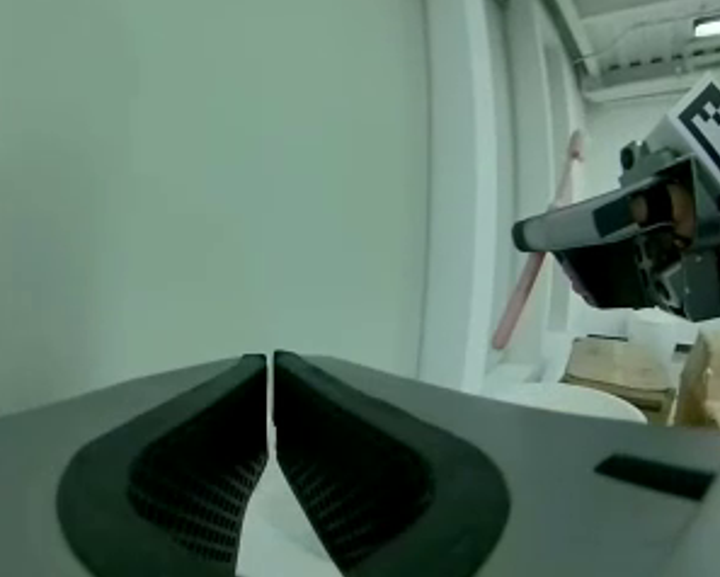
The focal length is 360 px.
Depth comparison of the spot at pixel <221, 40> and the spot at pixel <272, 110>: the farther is the spot at pixel <272, 110>.
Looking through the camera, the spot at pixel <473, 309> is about 1.284 meters away.
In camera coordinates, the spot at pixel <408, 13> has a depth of 1.062 meters.
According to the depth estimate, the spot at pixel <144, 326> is 0.567 meters from the camera.
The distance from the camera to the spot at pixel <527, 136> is 1.943 meters.
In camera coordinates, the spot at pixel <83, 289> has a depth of 0.472 meters.
